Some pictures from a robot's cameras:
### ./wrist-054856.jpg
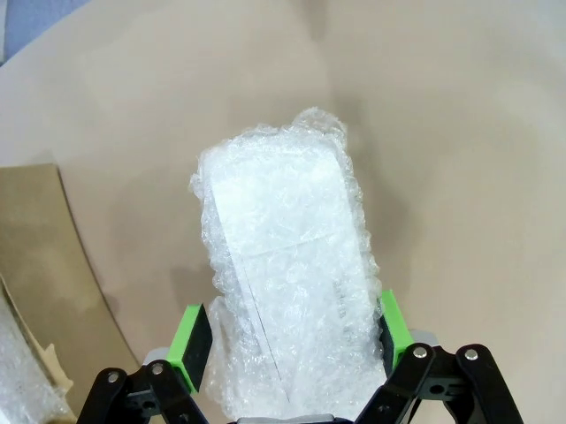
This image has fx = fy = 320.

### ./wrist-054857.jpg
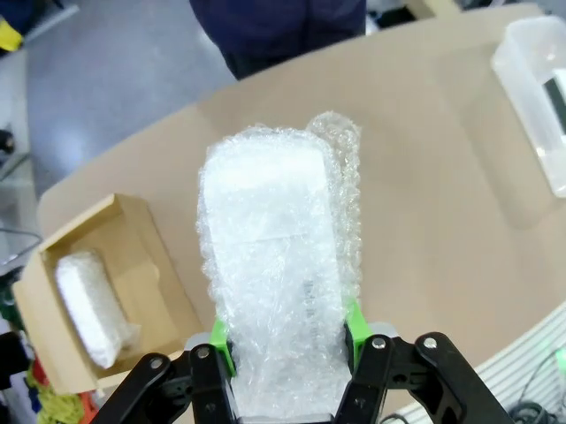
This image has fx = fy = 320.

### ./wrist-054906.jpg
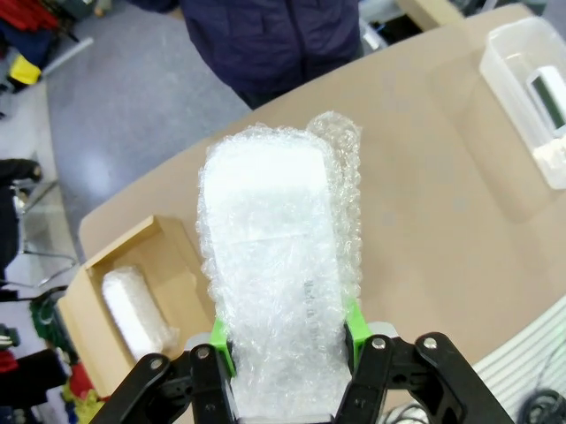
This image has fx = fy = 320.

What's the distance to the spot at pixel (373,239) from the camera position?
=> Around 51.9cm.
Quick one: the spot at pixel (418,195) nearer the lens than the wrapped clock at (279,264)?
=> No.
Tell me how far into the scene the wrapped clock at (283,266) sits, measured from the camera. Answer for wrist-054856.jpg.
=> Around 11.3cm.
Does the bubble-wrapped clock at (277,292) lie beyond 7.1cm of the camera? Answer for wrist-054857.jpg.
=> Yes.
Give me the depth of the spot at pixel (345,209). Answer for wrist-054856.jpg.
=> Around 11.4cm.
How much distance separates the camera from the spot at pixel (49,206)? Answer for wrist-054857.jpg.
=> Around 50.1cm.
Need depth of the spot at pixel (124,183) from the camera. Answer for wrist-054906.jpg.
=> Around 162.6cm.
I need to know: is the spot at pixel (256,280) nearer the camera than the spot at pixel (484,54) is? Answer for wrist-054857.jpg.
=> Yes.
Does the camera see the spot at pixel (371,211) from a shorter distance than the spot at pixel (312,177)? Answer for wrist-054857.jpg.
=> No.
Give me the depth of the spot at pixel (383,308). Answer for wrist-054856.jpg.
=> Around 12.2cm.
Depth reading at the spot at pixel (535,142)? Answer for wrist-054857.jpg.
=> Around 43.7cm.
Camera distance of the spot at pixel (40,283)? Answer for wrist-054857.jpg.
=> Around 41.2cm.
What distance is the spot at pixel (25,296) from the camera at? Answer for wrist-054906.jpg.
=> Around 165.0cm.
